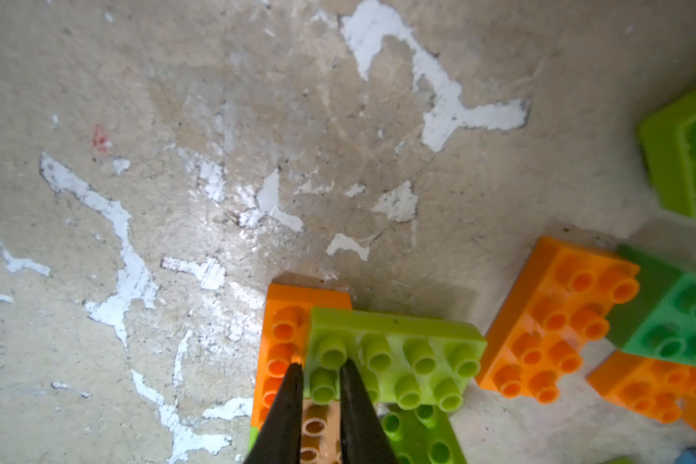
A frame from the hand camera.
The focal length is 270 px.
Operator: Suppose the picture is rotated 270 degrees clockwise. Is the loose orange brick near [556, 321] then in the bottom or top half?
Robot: top
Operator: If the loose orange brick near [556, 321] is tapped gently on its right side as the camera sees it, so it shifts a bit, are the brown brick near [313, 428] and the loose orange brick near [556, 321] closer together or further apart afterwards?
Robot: closer together
